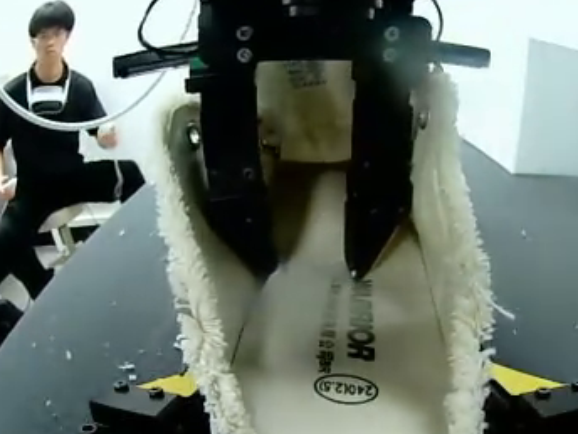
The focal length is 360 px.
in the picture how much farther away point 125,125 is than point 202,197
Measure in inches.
~54.1 inches
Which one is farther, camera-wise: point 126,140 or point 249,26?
point 126,140
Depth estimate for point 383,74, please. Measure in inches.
~4.3 inches
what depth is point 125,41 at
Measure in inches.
~52.8 inches
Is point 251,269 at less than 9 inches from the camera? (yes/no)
yes
